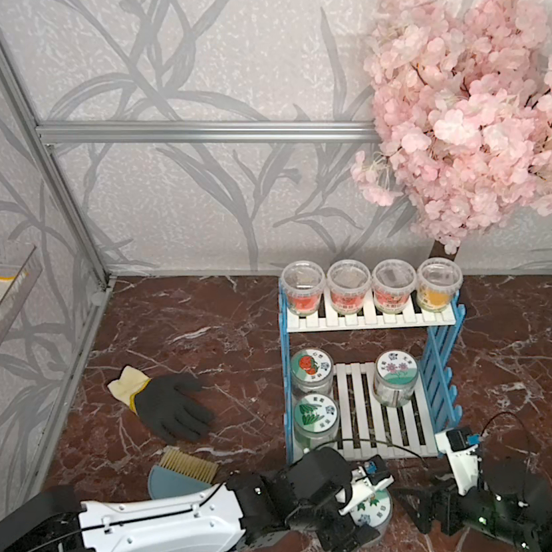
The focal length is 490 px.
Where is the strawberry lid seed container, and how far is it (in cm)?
(312, 369), 93.1 cm
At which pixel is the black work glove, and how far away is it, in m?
(174, 404), 0.973 m
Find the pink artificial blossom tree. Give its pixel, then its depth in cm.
(485, 118), 65.4 cm
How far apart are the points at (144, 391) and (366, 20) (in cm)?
80.9
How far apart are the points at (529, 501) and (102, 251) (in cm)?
107.0
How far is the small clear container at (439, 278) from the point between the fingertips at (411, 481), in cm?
33.0
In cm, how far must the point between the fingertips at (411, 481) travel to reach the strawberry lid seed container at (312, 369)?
27.0
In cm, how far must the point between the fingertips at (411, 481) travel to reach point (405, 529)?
11.0
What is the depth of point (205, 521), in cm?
53.1
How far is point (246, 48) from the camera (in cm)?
86.4
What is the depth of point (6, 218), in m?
0.910
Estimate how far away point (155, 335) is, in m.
1.117
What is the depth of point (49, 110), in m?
0.940
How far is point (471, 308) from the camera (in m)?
1.163
